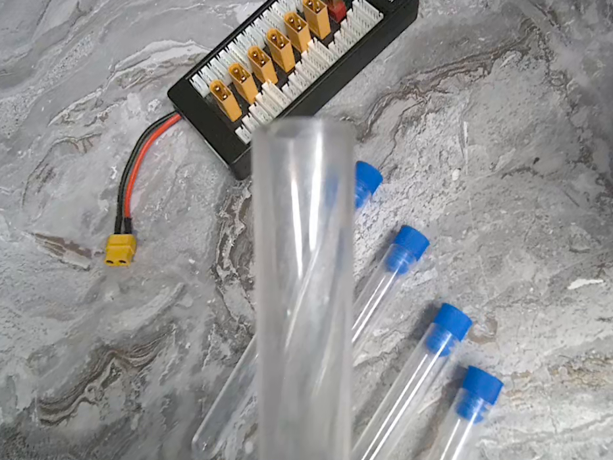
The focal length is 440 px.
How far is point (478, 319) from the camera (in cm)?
20.9
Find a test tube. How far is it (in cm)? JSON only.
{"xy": [480, 386], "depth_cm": 19.0}
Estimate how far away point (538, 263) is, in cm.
21.1
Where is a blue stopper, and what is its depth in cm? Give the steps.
Position in the image: (410, 244)
Edges: (392, 271), (418, 231)
Size in the image = √((418 − 392)² + (271 − 231)²) = 48 px
Actual size ≈ 2.2 cm
Distance = focal length × actual size ÷ size in the image = 440 × 2.2 ÷ 48 = 20.2 cm
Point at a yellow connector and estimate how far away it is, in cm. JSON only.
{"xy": [120, 246], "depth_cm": 24.7}
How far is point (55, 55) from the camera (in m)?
0.312
